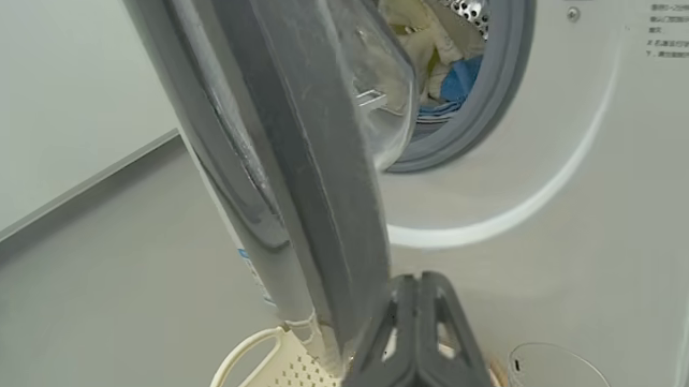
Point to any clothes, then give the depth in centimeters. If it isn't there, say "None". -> x=433, y=46, 58.3 cm
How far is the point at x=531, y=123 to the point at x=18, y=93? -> about 118.4 cm
